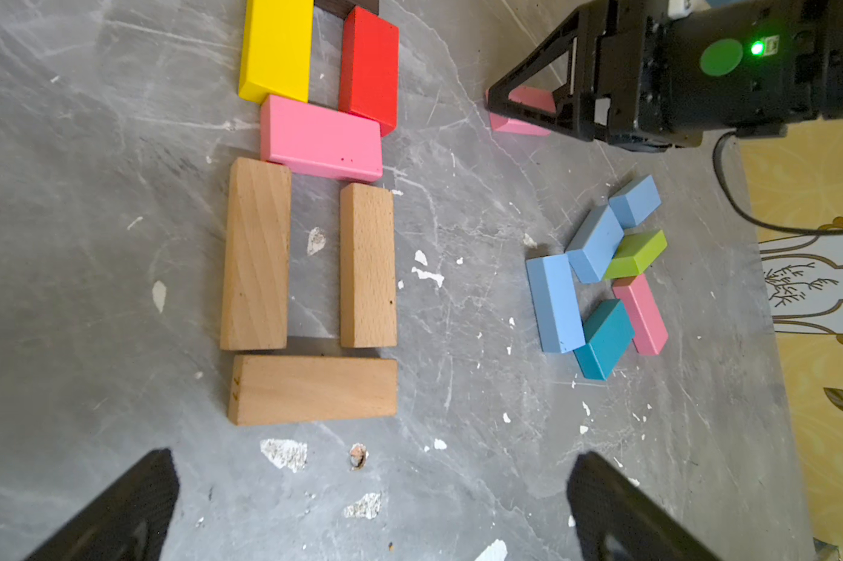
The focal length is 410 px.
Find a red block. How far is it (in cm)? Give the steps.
Position in the image: (368, 83)
Edge pixels: (368, 118), (370, 13)
Size in pixels = √((370 − 368)² + (118 − 13)²) = 105 px
Actual size ≈ 5.8 cm
Depth = focal length × actual size ÷ size in pixels = 410 × 5.8 ÷ 105 = 22.6 cm
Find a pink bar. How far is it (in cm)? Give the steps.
Position in the image: (328, 143)
Edge pixels: (260, 127), (381, 157)
Size in pixels = √((381 − 260)² + (157 − 127)²) = 125 px
Actual size ≈ 6.1 cm
Depth = focal length × actual size ÷ size in pixels = 410 × 6.1 ÷ 125 = 20.0 cm
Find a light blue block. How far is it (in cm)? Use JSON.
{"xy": [550, 274], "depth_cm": 27.0}
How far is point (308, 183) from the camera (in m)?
0.202
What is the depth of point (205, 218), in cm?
17.3
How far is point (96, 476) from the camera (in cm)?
13.9
